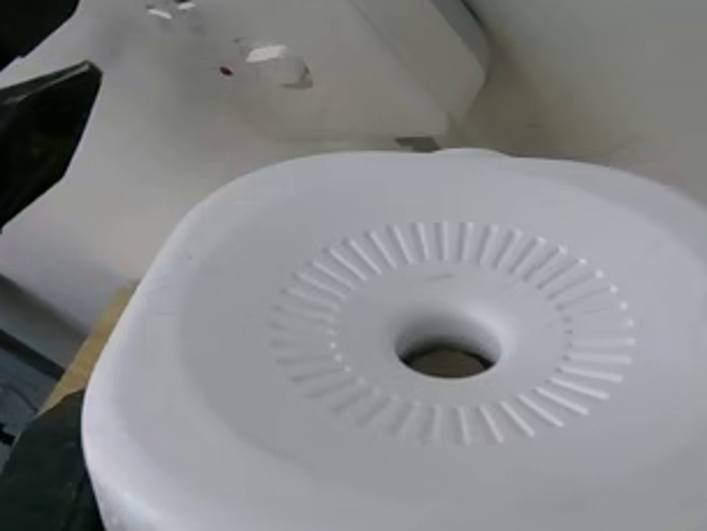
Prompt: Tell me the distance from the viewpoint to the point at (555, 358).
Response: approximately 2.9 inches

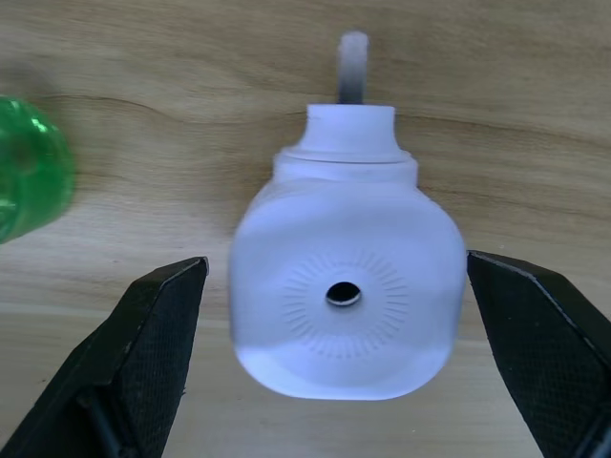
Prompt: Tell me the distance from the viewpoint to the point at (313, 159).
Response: approximately 3.5 inches

